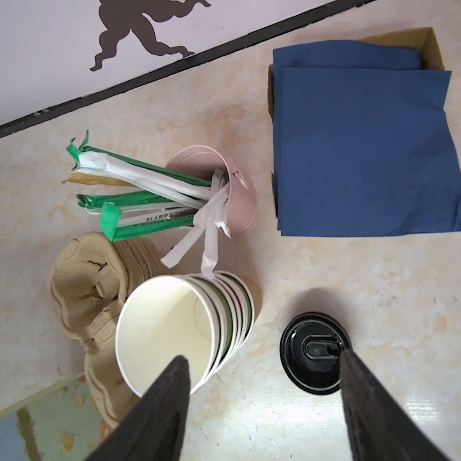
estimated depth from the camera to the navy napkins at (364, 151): 31.4 centimetres
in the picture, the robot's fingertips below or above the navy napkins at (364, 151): below
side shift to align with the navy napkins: 11.9 centimetres right
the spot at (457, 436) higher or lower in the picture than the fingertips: lower
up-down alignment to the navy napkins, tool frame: 1.9 centimetres up
